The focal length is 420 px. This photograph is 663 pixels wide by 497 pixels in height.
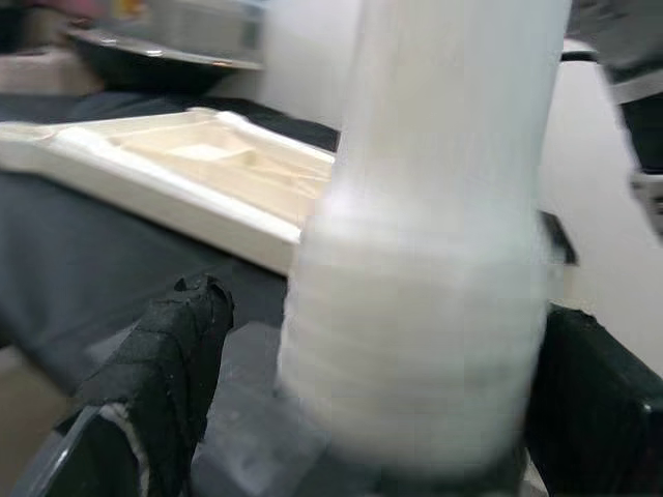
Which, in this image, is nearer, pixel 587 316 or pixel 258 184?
pixel 587 316

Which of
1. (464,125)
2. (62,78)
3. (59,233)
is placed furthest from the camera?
(62,78)

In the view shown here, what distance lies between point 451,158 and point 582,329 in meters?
0.039

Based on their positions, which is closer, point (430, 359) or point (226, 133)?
point (430, 359)

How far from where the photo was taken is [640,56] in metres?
0.191

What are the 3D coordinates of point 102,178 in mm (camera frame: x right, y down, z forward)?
(-224, -70, 409)

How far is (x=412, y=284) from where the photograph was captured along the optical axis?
0.067 meters

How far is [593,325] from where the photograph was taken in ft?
0.254

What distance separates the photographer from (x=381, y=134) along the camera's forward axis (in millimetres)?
73

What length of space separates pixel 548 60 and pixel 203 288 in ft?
0.250

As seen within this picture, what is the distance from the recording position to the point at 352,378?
7.4 centimetres

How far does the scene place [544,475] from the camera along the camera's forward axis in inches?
2.97

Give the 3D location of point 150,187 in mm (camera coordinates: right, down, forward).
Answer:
(-170, -58, 392)

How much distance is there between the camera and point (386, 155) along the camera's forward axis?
7.3 centimetres

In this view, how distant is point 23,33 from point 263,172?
0.755m

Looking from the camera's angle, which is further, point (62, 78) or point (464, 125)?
point (62, 78)

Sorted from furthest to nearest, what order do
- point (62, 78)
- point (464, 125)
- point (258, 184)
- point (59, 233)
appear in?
point (62, 78) → point (258, 184) → point (59, 233) → point (464, 125)

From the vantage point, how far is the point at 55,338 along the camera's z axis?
0.267 m

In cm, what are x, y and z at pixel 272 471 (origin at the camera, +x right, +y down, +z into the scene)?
(-3.0, 10.9, 20.9)

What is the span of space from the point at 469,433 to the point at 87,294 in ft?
0.970

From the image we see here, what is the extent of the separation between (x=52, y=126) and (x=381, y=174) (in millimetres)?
483

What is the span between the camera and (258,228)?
1.216ft
